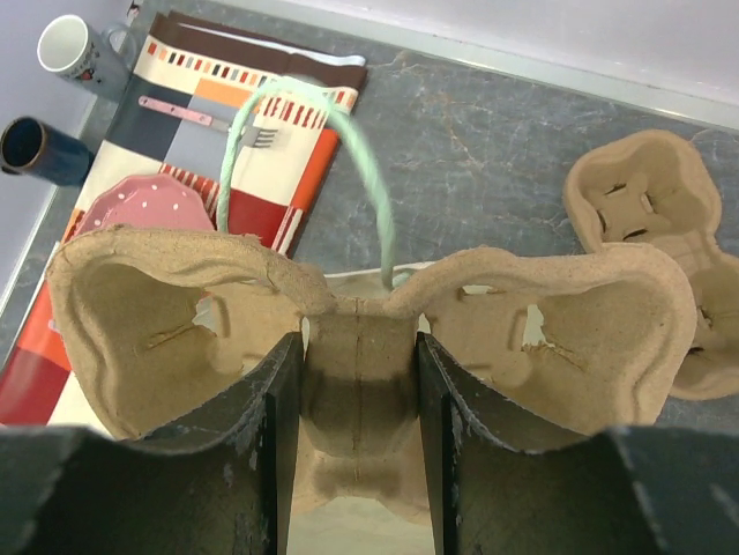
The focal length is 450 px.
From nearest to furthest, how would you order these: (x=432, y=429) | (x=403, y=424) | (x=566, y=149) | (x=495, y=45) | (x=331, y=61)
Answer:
(x=432, y=429) → (x=403, y=424) → (x=566, y=149) → (x=495, y=45) → (x=331, y=61)

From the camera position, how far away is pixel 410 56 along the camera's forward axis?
49.3cm

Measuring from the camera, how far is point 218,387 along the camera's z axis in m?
0.193

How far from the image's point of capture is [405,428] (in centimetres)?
13.7

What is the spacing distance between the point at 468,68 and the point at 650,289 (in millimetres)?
412

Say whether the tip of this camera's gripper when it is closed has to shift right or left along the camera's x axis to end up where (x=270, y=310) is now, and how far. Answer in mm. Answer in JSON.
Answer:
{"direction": "left", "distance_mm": 35}

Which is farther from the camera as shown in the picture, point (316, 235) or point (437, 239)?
point (316, 235)

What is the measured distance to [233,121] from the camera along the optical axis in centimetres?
53.4

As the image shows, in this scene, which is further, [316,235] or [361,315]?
[316,235]

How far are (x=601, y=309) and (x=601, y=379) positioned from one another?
0.024m

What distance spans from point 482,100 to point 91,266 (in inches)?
16.85

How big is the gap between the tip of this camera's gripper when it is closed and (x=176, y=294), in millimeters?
77

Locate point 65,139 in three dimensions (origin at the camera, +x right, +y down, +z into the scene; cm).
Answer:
(-36.2, -16.6, 53.5)

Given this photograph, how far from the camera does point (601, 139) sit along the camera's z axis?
43.3 cm

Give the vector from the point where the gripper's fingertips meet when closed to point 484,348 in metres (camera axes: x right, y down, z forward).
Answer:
(0.044, 0.005, 0.015)

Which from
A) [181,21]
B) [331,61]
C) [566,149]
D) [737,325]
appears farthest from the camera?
[181,21]

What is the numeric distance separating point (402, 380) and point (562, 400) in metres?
0.069

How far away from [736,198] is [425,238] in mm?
278

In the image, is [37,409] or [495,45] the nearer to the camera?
[495,45]

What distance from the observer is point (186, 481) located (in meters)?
0.049

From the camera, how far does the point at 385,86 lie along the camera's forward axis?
495 millimetres

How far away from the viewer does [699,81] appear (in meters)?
0.416

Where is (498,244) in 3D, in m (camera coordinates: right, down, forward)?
(0.128, -0.033, 0.442)

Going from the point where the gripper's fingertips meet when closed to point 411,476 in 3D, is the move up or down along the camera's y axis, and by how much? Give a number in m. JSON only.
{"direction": "down", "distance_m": 0.045}

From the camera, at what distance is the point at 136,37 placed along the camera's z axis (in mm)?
581

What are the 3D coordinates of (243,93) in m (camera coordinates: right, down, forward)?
(-0.148, -0.221, 0.536)

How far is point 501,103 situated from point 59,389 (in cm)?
60.4
